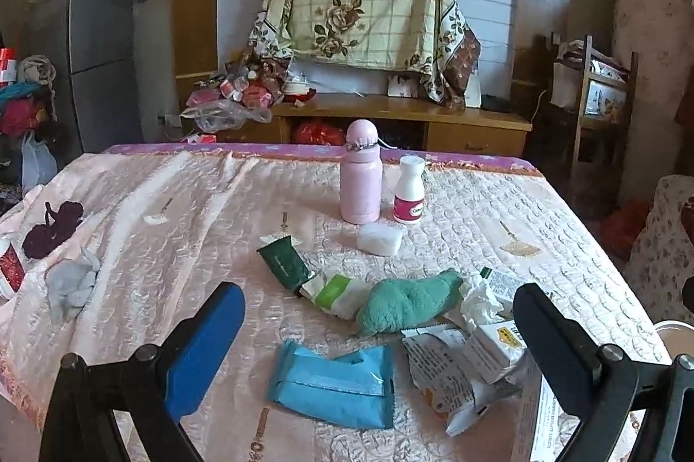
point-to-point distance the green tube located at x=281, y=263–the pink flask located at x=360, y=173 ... 184 mm
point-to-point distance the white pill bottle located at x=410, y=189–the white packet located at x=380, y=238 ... 107 mm
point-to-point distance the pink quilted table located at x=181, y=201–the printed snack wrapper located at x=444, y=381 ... 577 mm
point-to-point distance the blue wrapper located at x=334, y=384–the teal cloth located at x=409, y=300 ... 121 mm
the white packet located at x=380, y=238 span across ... 64 mm
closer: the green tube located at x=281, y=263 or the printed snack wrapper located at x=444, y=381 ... The printed snack wrapper
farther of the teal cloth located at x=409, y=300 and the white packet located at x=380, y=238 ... The white packet
